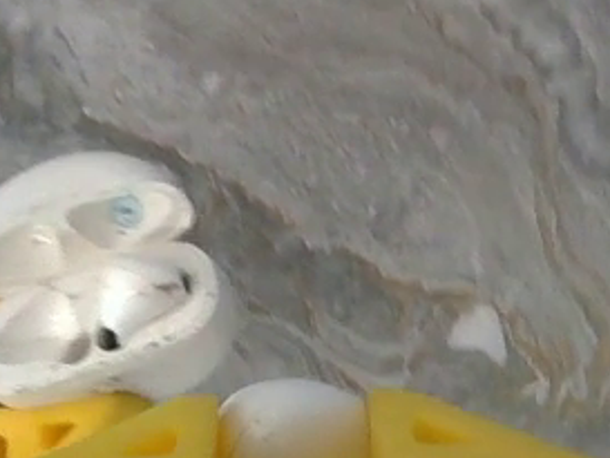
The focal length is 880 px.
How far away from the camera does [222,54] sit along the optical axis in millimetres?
409

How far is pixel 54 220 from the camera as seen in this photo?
15.8 centimetres

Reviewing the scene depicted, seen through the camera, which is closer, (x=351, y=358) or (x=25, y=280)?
(x=25, y=280)

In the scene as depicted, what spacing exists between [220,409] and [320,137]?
0.28 meters

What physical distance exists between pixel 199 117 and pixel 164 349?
25.8cm

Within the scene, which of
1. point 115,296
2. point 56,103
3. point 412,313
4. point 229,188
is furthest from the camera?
point 56,103

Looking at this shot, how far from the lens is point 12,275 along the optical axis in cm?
16.6

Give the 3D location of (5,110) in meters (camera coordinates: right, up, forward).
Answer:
(-0.172, 0.068, 0.493)

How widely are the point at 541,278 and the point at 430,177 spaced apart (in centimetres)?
5.8

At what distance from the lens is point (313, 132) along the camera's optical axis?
366 mm

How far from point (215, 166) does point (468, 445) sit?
12.52 inches

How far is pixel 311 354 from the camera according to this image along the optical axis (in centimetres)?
33.6

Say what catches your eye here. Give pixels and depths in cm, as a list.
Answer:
- open case (101,313): 16.0 cm
- table (477,336): 30.3 cm

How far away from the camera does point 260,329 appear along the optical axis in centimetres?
35.3

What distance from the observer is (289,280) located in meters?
0.35

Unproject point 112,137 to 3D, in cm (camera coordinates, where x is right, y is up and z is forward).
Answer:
(-9.7, 4.6, 43.5)

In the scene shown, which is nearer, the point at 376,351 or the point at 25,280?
the point at 25,280

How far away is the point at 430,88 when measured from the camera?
0.34m
